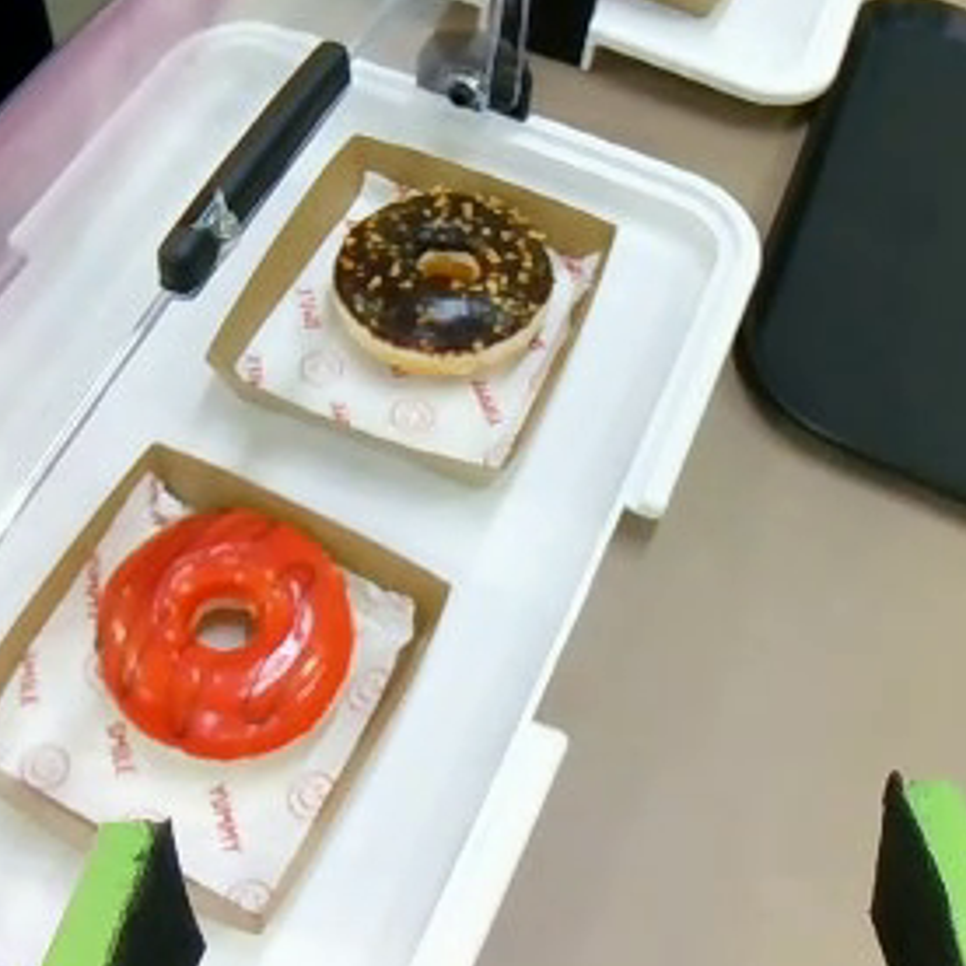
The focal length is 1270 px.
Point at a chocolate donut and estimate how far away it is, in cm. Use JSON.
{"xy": [439, 274], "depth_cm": 53.1}
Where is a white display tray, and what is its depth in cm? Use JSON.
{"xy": [771, 43], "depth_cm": 66.4}
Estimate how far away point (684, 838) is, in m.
0.444
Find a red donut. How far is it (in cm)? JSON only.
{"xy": [211, 701], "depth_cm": 41.8}
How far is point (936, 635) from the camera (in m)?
0.493
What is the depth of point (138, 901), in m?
0.120
